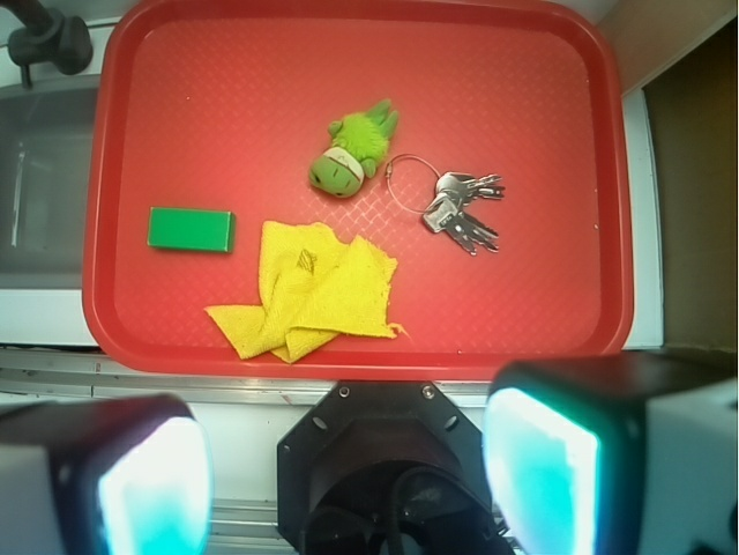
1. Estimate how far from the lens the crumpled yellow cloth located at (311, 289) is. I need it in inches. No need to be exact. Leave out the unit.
11
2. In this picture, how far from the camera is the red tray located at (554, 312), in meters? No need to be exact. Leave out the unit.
0.29
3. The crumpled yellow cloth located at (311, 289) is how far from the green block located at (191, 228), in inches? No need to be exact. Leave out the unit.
4
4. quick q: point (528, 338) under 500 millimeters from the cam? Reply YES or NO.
YES.
